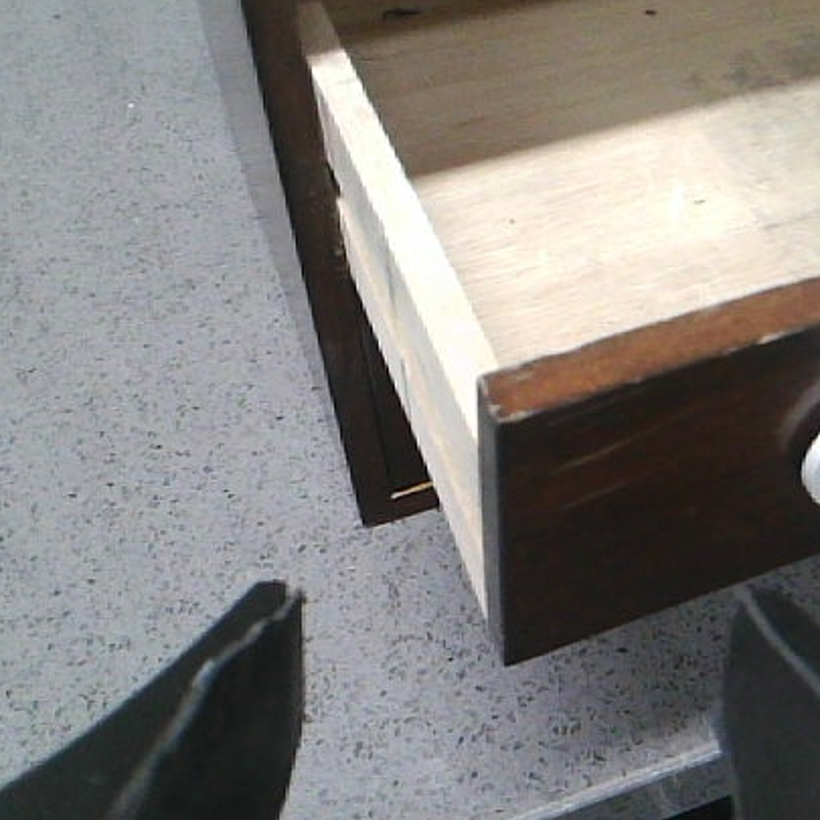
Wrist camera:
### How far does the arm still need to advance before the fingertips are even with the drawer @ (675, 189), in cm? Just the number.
18.7

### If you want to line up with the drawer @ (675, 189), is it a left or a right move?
right

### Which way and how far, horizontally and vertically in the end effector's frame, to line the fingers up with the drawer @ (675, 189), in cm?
right: 4.8 and up: 2.1

